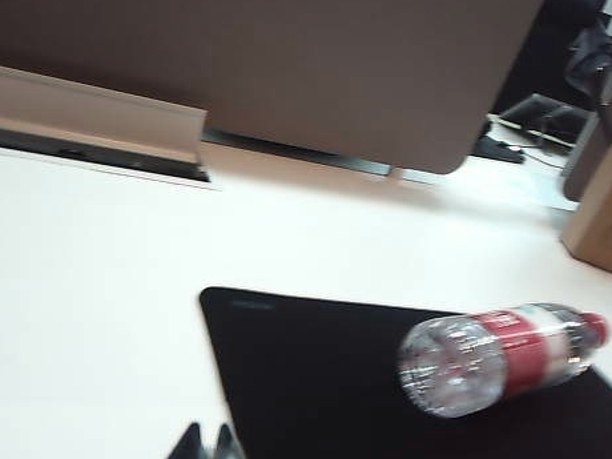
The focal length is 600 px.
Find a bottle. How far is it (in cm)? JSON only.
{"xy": [462, 363], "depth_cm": 38.7}
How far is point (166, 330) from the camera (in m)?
0.412
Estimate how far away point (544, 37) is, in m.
2.181
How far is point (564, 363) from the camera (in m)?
0.442
